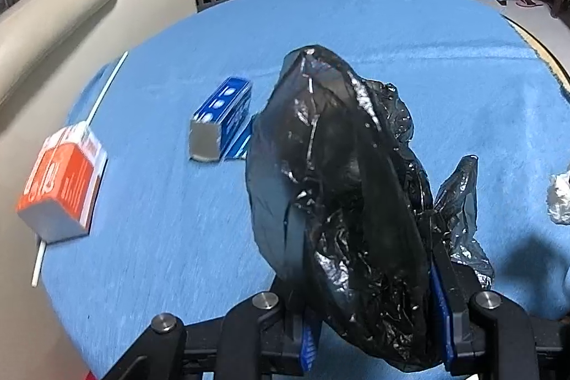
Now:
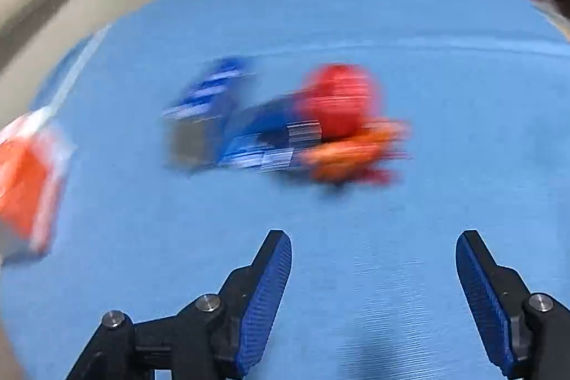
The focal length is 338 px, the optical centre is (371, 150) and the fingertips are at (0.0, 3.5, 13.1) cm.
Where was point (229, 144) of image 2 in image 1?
[242, 143]
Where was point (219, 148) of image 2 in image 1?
[233, 145]
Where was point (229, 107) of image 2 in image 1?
[237, 114]
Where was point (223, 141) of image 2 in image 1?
[237, 141]
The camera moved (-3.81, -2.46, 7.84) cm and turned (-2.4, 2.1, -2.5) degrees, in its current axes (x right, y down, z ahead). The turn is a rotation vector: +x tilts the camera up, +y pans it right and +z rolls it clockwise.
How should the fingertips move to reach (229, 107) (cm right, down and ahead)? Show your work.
Match in image 1: (237, 114)
Lens distortion: too large to triangulate
Estimated depth ≈ 25.3 cm
Right of the camera ≈ -11.3 cm
Down from the camera ≈ -3.4 cm
From the fingertips = (right, down, depth) − fingertips = (-11.3, -3.4, 25.3) − (0.0, 3.5, 13.1) = (-11.3, -6.9, 12.2) cm
Is that point where the fingertips would close? no
